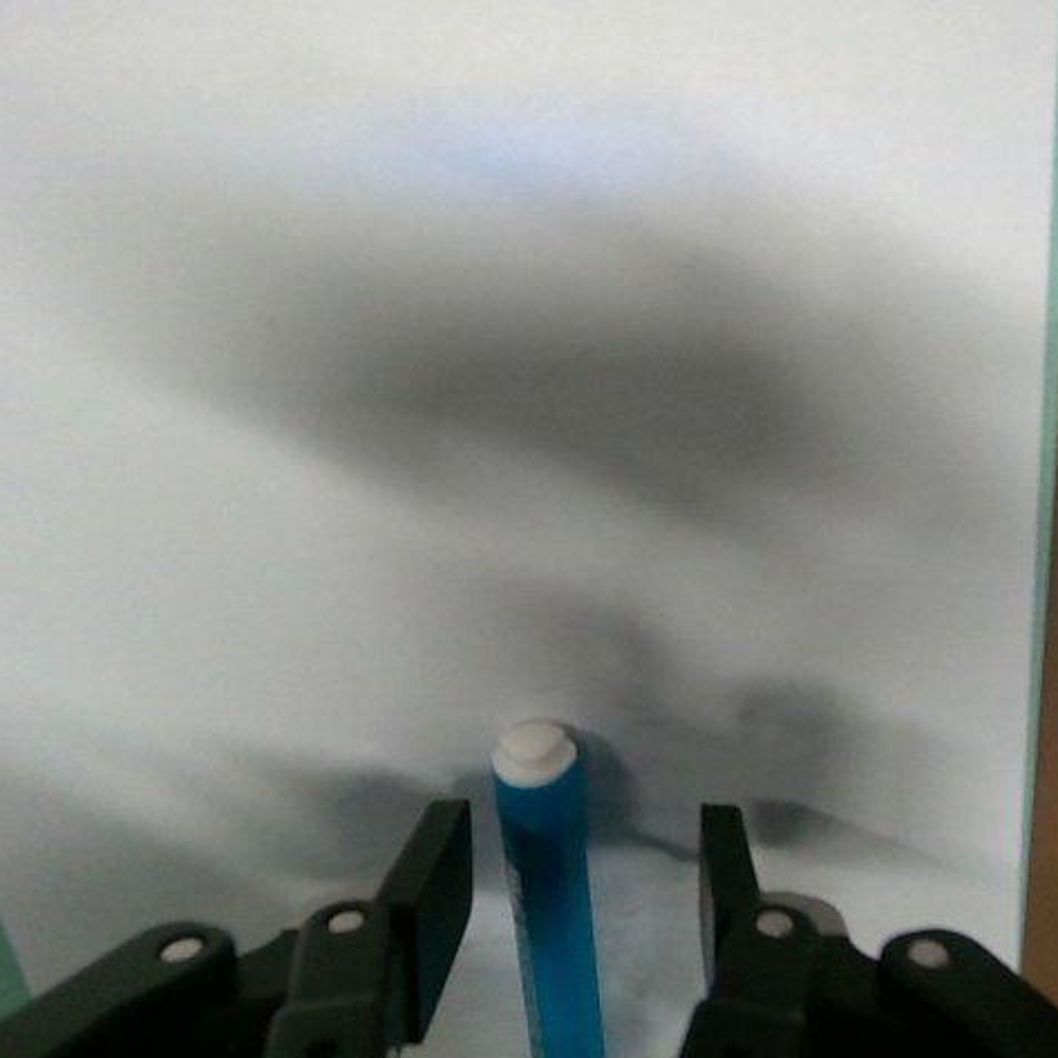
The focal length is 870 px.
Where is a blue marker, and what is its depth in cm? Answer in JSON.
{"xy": [540, 792], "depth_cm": 15.2}
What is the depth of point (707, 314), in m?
0.140
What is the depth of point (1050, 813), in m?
0.170
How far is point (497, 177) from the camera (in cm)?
13.4
